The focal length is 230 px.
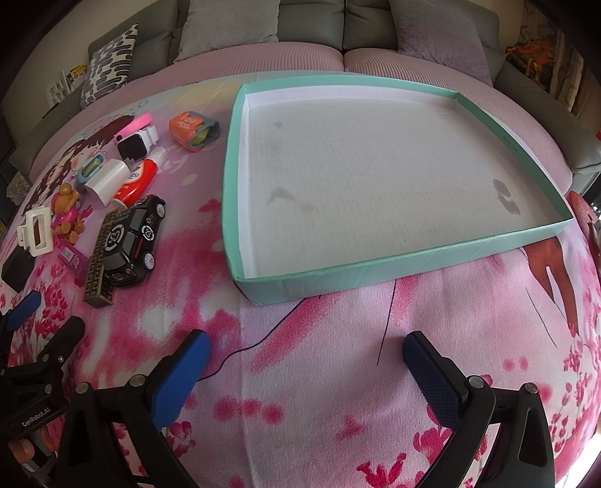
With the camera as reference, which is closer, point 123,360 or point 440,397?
point 440,397

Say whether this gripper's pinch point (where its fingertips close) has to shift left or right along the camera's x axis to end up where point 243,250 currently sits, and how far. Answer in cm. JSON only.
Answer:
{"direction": "left", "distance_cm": 3.4}

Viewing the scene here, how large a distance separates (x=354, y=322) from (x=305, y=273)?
0.04 m

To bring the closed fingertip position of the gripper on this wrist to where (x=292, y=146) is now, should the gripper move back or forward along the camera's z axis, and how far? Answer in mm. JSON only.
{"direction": "forward", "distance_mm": 38}

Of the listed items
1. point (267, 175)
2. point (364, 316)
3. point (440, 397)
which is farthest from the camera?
point (267, 175)

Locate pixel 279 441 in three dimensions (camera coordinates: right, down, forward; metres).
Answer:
(-0.011, 0.078, 0.080)

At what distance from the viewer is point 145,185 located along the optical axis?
158 millimetres

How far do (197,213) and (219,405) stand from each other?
0.389ft

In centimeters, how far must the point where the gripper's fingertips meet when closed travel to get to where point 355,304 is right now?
3.4

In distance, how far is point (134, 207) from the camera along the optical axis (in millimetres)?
121

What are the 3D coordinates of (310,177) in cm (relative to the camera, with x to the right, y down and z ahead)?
(0.4, -5.9, 14.9)

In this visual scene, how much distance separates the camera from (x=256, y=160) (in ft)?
0.53

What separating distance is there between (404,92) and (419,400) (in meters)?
0.32

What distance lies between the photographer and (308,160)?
0.16 metres

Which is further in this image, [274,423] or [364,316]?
[364,316]

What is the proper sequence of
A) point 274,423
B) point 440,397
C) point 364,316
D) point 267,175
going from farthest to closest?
point 267,175
point 364,316
point 274,423
point 440,397

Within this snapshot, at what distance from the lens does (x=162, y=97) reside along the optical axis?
0.918 ft

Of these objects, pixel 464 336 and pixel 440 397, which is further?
pixel 464 336

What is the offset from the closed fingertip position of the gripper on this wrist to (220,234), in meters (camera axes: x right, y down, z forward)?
(-0.052, -0.055, 0.004)

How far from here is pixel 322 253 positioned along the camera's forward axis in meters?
0.12

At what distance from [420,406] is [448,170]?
0.17m

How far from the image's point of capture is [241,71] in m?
0.34

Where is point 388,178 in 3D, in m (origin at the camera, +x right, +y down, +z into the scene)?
(0.059, -0.061, 0.148)

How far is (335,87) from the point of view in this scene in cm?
20.4

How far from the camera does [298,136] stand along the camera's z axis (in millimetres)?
175

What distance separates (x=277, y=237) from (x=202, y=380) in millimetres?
87

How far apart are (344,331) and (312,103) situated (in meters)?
0.23
